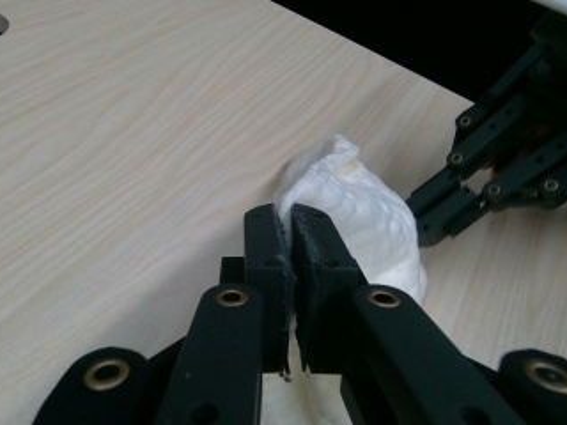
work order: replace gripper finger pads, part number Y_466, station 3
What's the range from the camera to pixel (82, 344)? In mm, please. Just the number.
171
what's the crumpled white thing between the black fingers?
it looks like a bunched-up piece of soft cloth or paper towel.
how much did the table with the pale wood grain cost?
can't tell from the photo
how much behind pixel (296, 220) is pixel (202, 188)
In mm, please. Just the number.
128
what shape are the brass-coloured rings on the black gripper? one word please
round
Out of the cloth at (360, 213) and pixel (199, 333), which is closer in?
pixel (199, 333)
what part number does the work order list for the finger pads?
the part number listed is Y_466.
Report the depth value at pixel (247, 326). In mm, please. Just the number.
65
